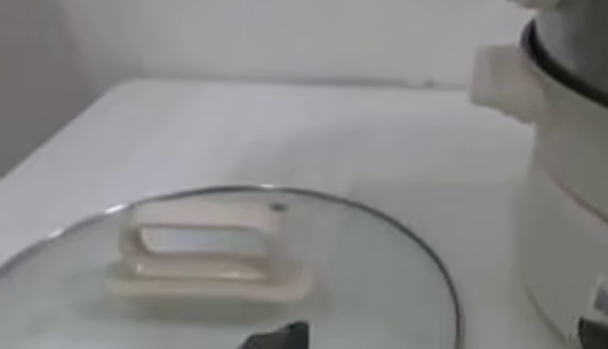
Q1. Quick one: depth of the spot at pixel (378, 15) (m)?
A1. 0.688 m

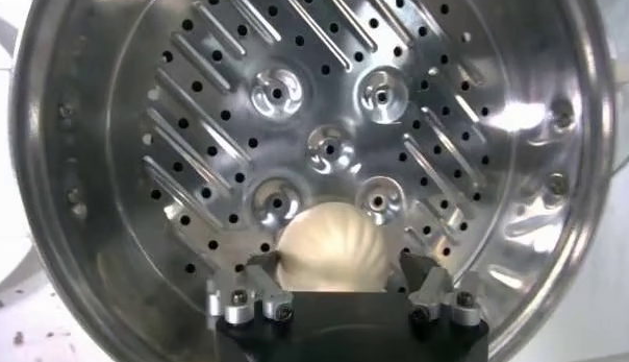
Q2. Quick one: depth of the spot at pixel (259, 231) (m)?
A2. 0.251 m

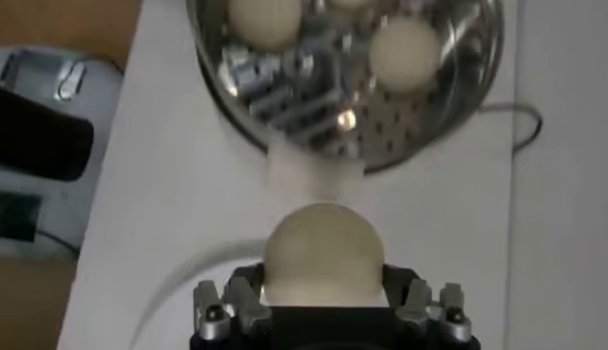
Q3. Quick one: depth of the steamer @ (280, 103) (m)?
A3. 0.379 m

